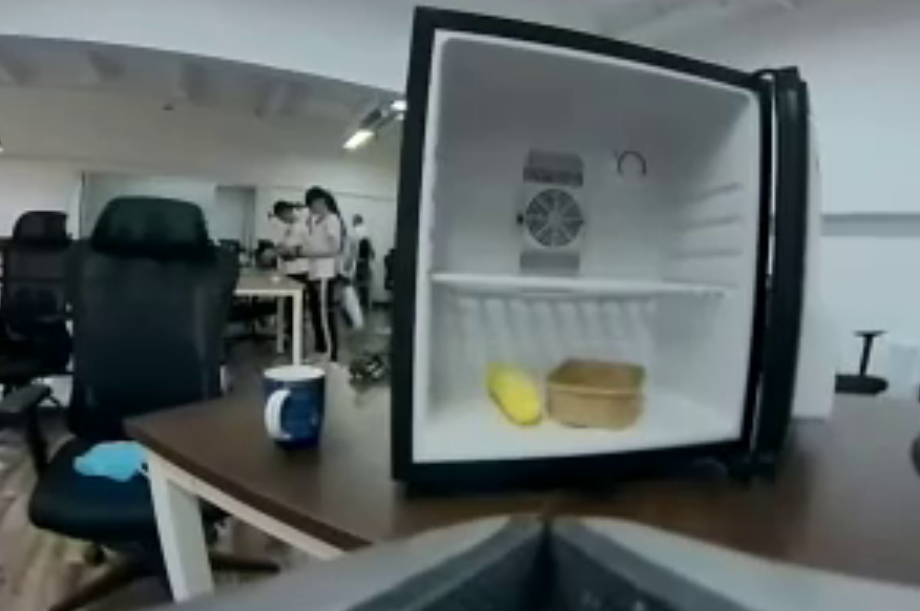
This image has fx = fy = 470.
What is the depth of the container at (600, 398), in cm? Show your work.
Actual size ≈ 10.8 cm
Edge pixels: (546, 395), (641, 395)
Apparent size = 641 - 546 = 95 px
Distance from the camera = focal length × actual size / apparent size = 470 × 10.8 / 95 = 53.4 cm
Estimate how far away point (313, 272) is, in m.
3.686
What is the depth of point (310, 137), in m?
4.492
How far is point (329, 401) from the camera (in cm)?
73.3
